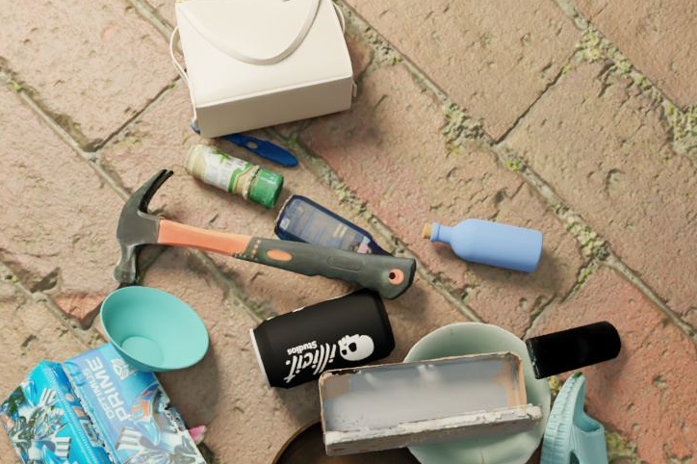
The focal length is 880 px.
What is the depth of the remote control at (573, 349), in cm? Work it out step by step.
Edges: (530, 361), (619, 335)
Real span parallel to the image plane ≈ 10.2 cm
Span in the image = √((619 − 530)² + (361 − 335)²) = 93 px
Depth = focal length × real span ÷ span in the image = 880 × 10.2 ÷ 93 = 96.5 cm
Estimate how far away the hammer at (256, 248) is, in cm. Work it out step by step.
Edges: (118, 244), (413, 260)
Real span parallel to the image plane ≈ 31.9 cm
Span in the image = √((413 − 118)² + (260 − 244)²) = 295 px
Depth = focal length × real span ÷ span in the image = 880 × 31.9 ÷ 295 = 95.2 cm
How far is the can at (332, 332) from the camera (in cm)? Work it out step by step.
Edges: (258, 360), (389, 318)
Real span parallel to the image plane ≈ 15.1 cm
Span in the image = √((389 − 258)² + (360 − 318)²) = 138 px
Depth = focal length × real span ÷ span in the image = 880 × 15.1 ÷ 138 = 96.3 cm
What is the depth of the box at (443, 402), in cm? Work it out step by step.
Edges: (322, 433), (539, 406)
Real span parallel to the image plane ≈ 22.4 cm
Span in the image = √((539 − 322)² + (433 − 406)²) = 219 px
Depth = focal length × real span ÷ span in the image = 880 × 22.4 ÷ 219 = 90.0 cm
